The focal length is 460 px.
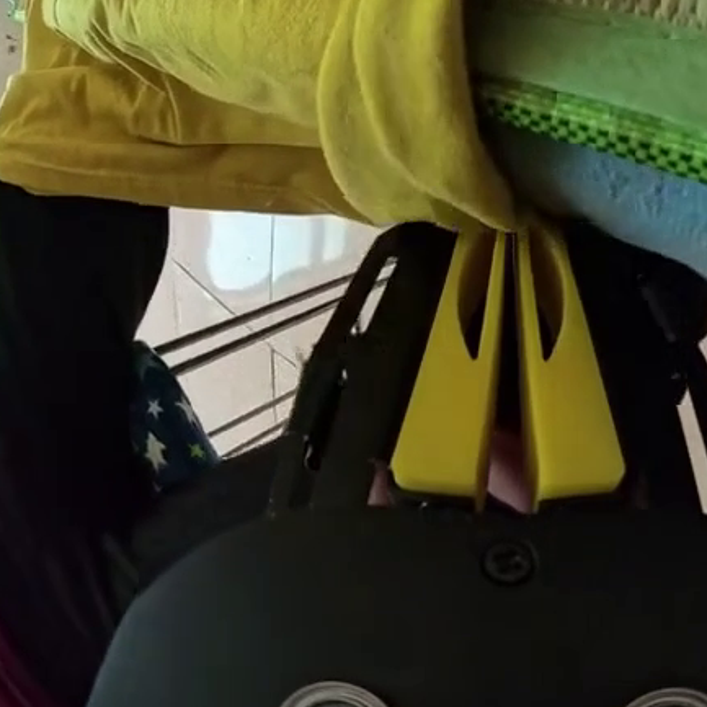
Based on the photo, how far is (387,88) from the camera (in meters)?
0.072

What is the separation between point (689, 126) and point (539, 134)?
2.8 cm

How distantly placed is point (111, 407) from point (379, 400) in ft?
1.316

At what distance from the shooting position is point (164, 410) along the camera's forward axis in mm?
432

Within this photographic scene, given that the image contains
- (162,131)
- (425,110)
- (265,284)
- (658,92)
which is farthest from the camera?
(265,284)

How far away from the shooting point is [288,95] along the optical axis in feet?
0.400

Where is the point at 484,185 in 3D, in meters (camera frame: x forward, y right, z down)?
(0.080, 0.024, -0.031)

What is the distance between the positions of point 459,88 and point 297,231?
1183 mm

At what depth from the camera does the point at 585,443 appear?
0.063 metres

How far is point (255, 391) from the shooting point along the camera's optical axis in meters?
1.691

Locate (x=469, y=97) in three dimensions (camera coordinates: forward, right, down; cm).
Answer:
(6.8, 1.8, -4.4)

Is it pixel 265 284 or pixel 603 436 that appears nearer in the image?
pixel 603 436

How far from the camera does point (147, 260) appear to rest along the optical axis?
1.511 ft

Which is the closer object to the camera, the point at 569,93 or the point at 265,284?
the point at 569,93

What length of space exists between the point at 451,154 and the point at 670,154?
3.8cm

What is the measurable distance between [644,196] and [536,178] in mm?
22

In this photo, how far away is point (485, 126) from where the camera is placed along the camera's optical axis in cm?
7.5

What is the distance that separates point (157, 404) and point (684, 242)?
0.445 meters

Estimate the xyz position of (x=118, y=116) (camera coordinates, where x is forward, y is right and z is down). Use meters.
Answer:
(0.324, -0.203, -0.168)

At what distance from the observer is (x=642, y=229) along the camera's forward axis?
0.251 ft

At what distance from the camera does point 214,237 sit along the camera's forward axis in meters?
1.566

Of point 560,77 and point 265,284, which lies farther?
point 265,284

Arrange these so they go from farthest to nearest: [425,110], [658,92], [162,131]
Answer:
[162,131], [425,110], [658,92]
